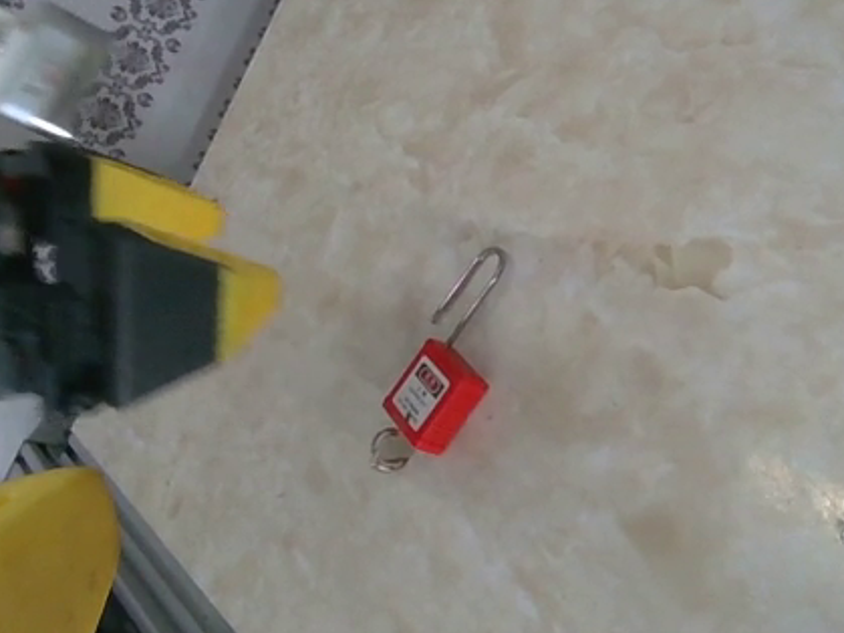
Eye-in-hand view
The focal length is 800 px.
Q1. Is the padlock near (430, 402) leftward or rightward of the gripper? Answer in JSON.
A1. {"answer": "left"}

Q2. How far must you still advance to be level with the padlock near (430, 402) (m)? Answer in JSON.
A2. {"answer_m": 0.248}

